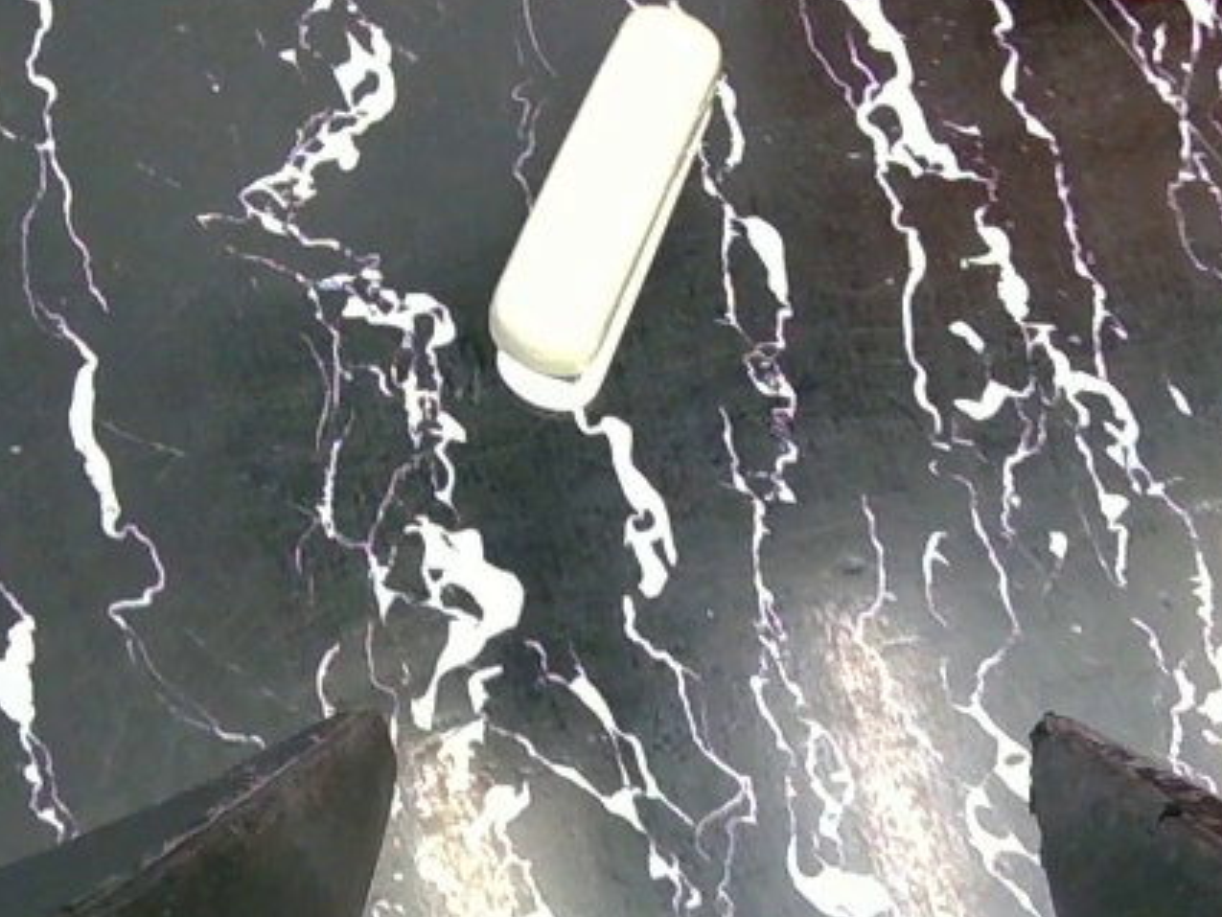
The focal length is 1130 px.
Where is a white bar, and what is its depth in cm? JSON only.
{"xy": [611, 202], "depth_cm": 27.7}
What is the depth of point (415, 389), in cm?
31.8
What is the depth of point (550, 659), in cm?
32.0
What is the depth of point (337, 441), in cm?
31.6
